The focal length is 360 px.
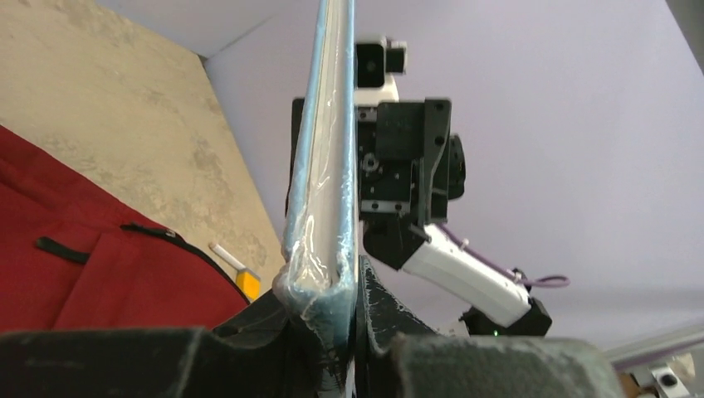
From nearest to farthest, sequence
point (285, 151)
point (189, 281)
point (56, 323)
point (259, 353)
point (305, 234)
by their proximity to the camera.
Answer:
point (259, 353) < point (305, 234) < point (56, 323) < point (189, 281) < point (285, 151)

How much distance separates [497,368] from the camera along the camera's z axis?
31mm

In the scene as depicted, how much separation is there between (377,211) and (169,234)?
0.865 ft

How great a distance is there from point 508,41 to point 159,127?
719 millimetres

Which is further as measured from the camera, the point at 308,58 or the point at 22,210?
the point at 308,58

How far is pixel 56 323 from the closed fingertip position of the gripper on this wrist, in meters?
0.30

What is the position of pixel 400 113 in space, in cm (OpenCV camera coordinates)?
(3.8, -7.5, 30.8)

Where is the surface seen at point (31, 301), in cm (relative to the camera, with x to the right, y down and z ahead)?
(-27.0, 8.4, 29.5)

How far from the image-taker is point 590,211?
73.7 centimetres

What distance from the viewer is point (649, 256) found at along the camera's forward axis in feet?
2.35

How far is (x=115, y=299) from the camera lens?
354 mm

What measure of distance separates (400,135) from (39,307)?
33.6cm

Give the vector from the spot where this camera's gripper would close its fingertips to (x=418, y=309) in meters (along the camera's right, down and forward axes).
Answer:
(0.154, 0.232, 0.692)

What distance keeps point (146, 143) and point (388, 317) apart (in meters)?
0.63

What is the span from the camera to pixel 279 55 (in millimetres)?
889

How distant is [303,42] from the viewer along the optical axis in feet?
2.86

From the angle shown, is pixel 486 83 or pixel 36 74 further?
pixel 486 83

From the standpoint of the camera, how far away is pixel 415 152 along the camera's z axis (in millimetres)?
305

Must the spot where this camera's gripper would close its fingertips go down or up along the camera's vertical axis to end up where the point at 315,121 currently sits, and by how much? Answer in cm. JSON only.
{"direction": "up", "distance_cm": 4.5}

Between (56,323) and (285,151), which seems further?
(285,151)

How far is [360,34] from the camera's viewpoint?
2.745 feet

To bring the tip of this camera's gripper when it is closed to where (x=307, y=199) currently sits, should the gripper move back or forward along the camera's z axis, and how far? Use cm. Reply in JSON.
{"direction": "back", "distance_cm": 6.7}

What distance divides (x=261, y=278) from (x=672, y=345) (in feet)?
2.68

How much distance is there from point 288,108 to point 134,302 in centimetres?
61.8

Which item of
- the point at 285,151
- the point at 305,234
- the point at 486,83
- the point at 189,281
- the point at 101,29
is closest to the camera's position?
the point at 305,234

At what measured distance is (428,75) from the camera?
804 millimetres

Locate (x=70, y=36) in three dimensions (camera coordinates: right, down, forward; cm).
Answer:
(-43.1, -24.6, 53.3)
